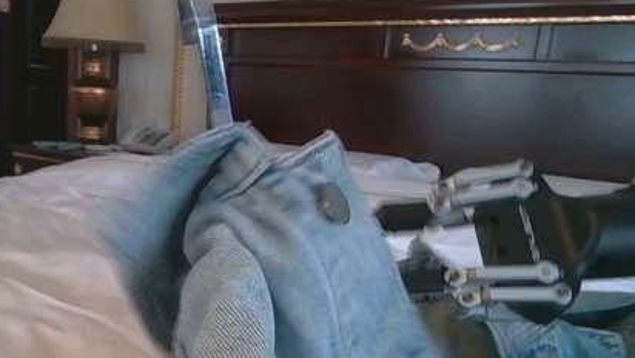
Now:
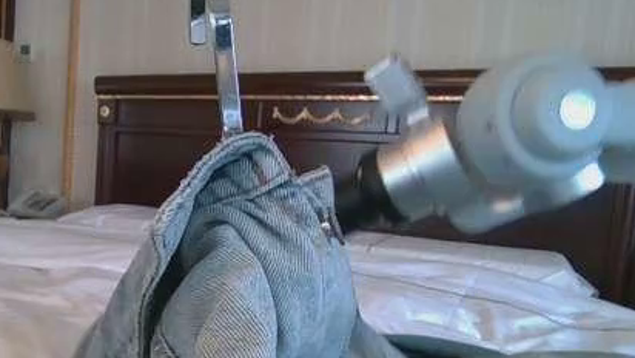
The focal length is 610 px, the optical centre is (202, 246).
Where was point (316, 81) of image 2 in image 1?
[453, 3]
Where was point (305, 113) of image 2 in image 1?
[440, 39]
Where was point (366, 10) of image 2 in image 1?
out of view
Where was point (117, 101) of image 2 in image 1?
[231, 30]
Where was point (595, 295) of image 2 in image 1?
out of view
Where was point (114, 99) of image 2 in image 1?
[228, 28]
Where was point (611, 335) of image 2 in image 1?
out of view
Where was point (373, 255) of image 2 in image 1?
hidden
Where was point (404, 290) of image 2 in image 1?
hidden
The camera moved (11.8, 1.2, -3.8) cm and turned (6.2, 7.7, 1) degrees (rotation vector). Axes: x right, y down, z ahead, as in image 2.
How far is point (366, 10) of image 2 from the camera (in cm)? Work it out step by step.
In image 1: out of view, so can't triangulate
Depth ~ 197.6 cm
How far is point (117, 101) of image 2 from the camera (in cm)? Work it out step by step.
In image 1: (231, 30)
Lens distortion: small
With the camera's turn undone = (231, 30) rotated by (-6.2, -7.7, -1) degrees = (146, 102)
Shift in x = 146 - 117 = 29 px
Pixels from centre = 146 - 202 = -56 px
Depth = (focal length * move right - pixels from centre * move ahead) / shift = (610 * 11.8 - (-56) * (-3.8)) / 29 = (7198 - 212.8) / 29 = 6985.2 / 29 = 240.9 cm
